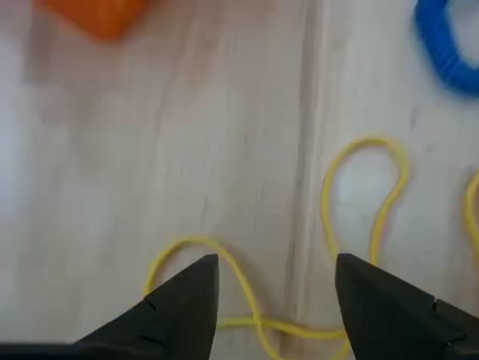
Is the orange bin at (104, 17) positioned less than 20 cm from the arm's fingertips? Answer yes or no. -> yes
